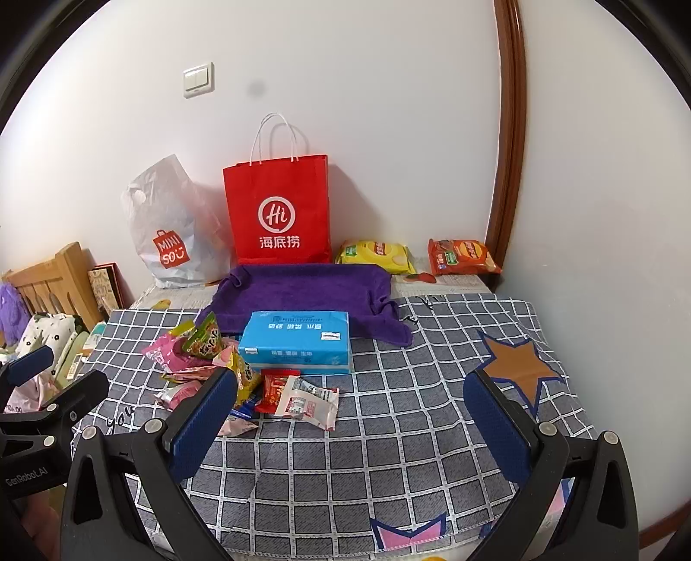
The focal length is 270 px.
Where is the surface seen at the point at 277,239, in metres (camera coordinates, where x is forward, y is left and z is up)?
(0.575, 0.165, 0.122)

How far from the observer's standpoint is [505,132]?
1.670ft

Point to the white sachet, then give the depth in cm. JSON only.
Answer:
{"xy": [306, 401], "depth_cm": 30.3}

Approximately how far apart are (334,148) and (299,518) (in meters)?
0.683

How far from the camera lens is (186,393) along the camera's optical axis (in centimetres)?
25.9

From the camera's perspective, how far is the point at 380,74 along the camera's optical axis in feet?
1.515

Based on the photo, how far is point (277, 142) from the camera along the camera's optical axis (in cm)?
54.4

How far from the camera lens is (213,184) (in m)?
0.581

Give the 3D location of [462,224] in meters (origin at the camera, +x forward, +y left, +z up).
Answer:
(0.685, -0.312, 0.196)

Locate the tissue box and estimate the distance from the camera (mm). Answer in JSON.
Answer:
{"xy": [297, 340], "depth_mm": 351}

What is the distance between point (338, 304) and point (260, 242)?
0.776ft

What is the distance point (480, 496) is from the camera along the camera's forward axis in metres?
0.203

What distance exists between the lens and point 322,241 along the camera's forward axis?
57.6 centimetres

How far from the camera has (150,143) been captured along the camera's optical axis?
48.3 cm

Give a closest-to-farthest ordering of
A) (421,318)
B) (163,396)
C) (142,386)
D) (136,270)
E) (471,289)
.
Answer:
(163,396), (142,386), (421,318), (471,289), (136,270)

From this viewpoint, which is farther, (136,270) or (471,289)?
(136,270)

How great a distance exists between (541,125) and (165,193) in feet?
2.833

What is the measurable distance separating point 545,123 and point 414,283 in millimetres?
526

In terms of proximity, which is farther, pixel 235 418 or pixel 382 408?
pixel 382 408
